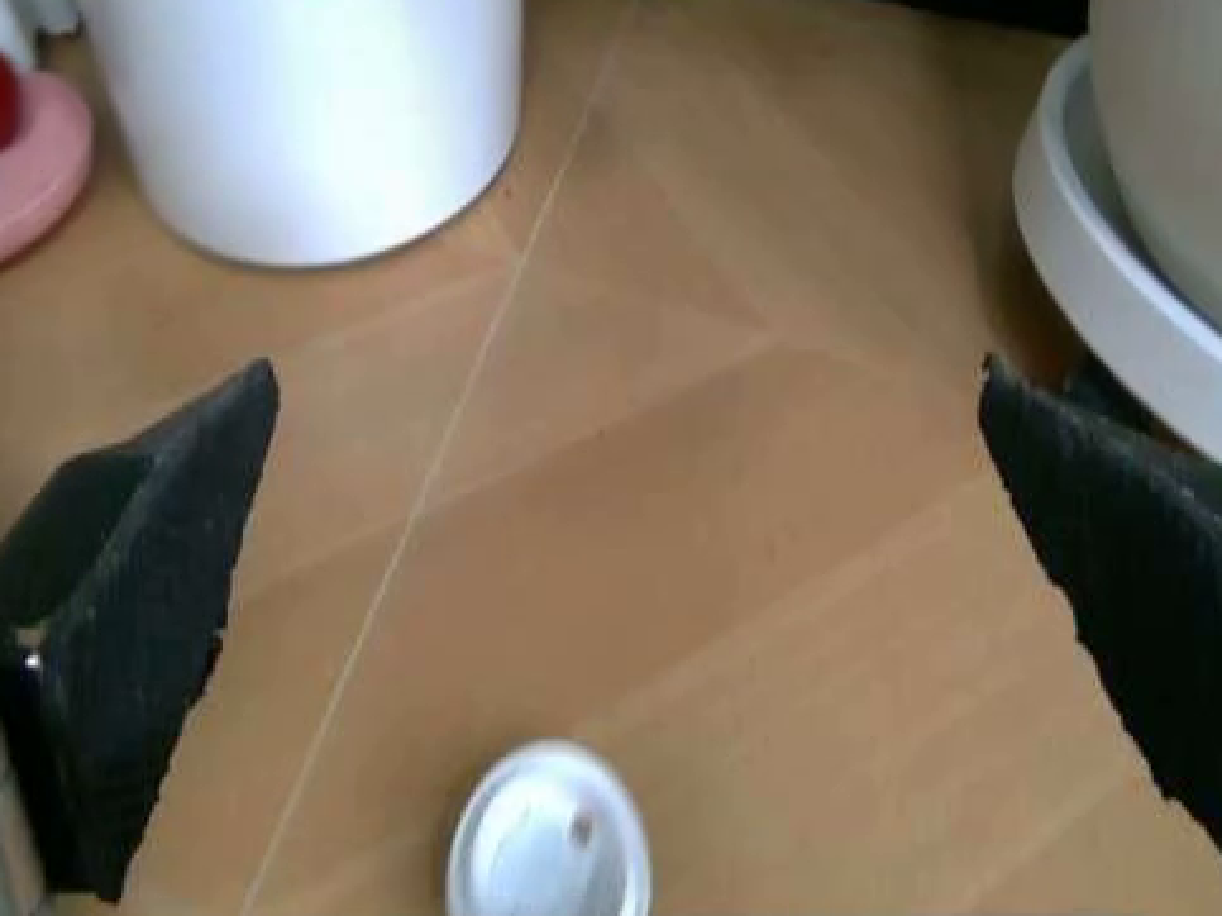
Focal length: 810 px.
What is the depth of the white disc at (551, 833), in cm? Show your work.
True size ≈ 9.7 cm
Endpoints: (454, 833), (643, 833)
Size in the image = 643 - 454 = 189 px
Depth = focal length · true size / size in the image = 810 · 9.7 / 189 = 41.6 cm
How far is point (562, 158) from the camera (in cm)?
73.9
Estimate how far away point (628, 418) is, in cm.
57.7
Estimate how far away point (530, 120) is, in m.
0.770
